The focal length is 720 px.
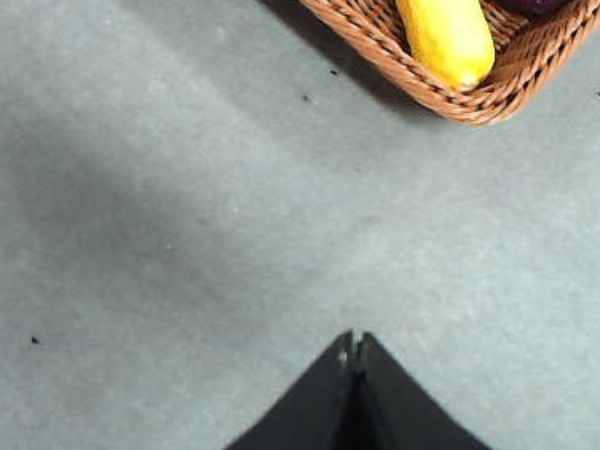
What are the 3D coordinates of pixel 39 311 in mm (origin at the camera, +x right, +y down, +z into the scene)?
(-128, 43, 370)

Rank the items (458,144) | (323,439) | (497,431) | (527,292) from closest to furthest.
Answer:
(323,439), (497,431), (527,292), (458,144)

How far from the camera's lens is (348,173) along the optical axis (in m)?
0.402

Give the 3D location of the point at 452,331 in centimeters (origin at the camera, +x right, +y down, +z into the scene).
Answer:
(8.0, 5.6, 37.6)

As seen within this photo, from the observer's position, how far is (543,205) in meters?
0.403

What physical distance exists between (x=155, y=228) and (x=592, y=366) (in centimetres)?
24.1

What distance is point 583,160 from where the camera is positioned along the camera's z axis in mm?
414

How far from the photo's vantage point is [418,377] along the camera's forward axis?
0.367m

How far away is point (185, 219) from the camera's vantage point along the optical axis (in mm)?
389

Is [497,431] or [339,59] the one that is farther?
[339,59]

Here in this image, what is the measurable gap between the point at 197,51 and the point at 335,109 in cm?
8.6

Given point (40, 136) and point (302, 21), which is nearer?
point (40, 136)

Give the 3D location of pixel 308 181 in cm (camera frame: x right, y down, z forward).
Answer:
(0.5, -2.4, 39.9)

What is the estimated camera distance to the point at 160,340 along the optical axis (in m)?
0.368

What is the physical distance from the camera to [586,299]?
0.386 m

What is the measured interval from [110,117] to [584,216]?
27.1cm

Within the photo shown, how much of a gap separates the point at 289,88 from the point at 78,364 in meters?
0.185

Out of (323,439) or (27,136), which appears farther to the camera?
(27,136)

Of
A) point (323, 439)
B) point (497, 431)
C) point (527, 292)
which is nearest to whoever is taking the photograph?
point (323, 439)

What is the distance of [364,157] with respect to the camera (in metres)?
0.405

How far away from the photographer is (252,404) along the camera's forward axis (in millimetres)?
359

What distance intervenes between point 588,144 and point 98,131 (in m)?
0.280

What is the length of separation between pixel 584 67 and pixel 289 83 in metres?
0.183
